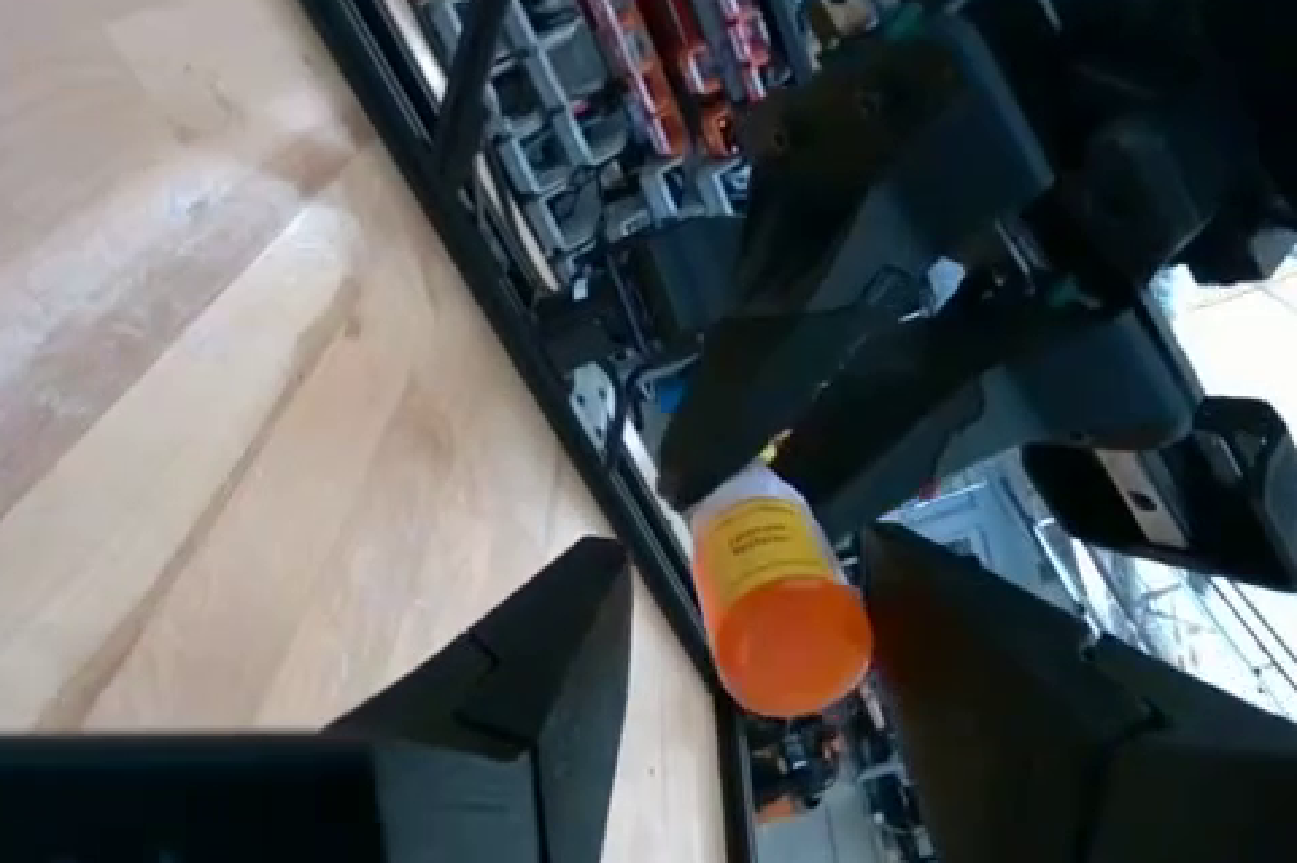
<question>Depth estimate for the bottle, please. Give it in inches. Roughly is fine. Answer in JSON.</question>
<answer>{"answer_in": 4}</answer>
